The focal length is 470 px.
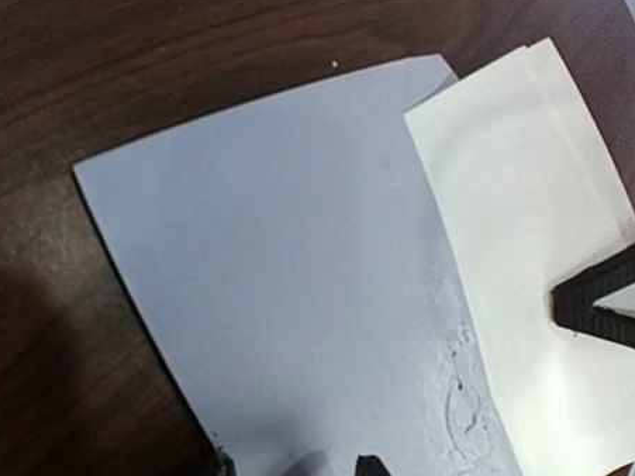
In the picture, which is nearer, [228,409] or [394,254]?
[228,409]

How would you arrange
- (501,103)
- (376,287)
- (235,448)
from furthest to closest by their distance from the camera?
(501,103)
(376,287)
(235,448)

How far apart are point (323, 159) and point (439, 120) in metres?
0.05

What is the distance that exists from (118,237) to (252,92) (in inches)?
1.94

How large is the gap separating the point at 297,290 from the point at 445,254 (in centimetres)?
5.5

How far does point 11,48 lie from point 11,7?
0.01 meters

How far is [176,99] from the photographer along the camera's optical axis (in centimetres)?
10.1

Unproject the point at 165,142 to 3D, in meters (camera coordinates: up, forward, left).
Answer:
(0.021, 0.098, 0.033)

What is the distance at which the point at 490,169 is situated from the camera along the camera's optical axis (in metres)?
0.15

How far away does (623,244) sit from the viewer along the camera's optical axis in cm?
15.0

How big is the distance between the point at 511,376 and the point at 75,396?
13.9 cm

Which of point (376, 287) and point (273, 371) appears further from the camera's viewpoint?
point (376, 287)

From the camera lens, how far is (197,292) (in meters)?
0.10

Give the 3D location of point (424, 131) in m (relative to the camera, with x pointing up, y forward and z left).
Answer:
(0.033, 0.145, -0.034)

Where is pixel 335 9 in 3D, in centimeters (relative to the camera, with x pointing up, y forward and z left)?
(7.0, 13.4, -0.6)

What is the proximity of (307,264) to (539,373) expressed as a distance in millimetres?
107

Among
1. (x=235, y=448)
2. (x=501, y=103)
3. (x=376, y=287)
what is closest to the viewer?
(x=235, y=448)

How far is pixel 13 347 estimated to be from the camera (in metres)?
0.07

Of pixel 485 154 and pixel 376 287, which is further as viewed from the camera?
pixel 485 154

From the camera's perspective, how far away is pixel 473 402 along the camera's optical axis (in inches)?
5.61

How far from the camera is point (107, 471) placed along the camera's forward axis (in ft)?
0.27

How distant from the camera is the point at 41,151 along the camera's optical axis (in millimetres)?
83

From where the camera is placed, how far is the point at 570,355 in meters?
0.16
